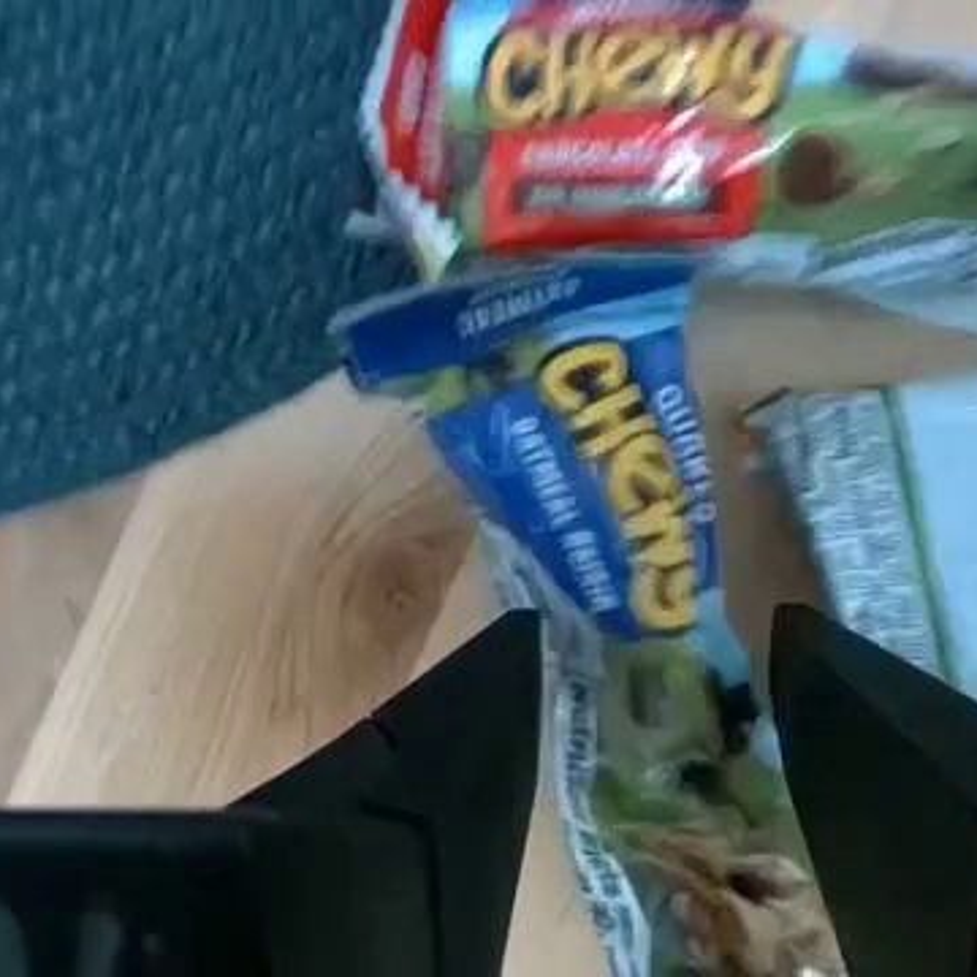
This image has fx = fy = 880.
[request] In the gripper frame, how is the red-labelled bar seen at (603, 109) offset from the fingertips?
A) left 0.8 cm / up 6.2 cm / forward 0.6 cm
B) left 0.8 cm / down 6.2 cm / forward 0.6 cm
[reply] A) left 0.8 cm / up 6.2 cm / forward 0.6 cm
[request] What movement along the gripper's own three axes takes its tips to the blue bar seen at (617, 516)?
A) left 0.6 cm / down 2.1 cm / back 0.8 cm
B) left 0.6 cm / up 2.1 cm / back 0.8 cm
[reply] B) left 0.6 cm / up 2.1 cm / back 0.8 cm
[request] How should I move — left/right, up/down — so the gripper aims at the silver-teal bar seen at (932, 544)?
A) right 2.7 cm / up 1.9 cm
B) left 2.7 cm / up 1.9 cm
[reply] A) right 2.7 cm / up 1.9 cm
